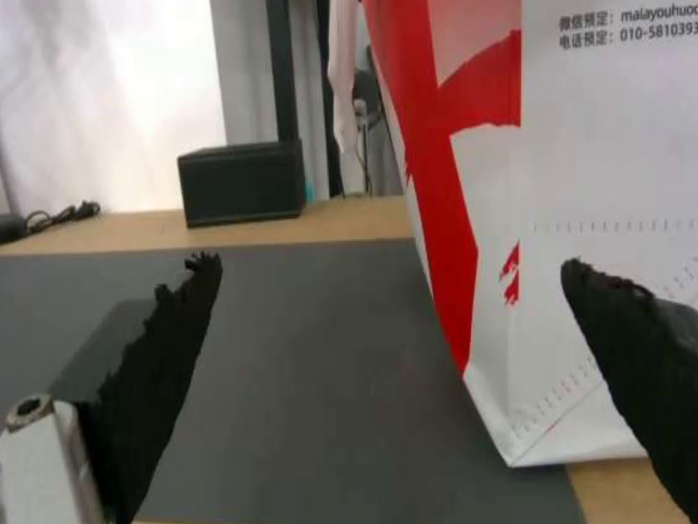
Q1. how far is the dark mat @ (288, 369) from the black tissue box @ (242, 182) in real life
Report lengths in cm. Round it.
A1. approx. 44 centimeters

Q2. Estimate the camera's range to the spot at (684, 418). Report lengths in cm. Round it.
A2. approx. 8 centimeters

Q3. Find the depth of the dark mat @ (288, 369). Report lengths in cm. Round it.
A3. approx. 32 centimeters

Q4. How far is the spot at (277, 40) from me, looking through this camera? Report lengths in cm. Round it.
A4. approx. 90 centimeters

Q5. Please tell me the depth of the spot at (27, 502) as seen from the camera. Report lengths in cm. Round it.
A5. approx. 6 centimeters

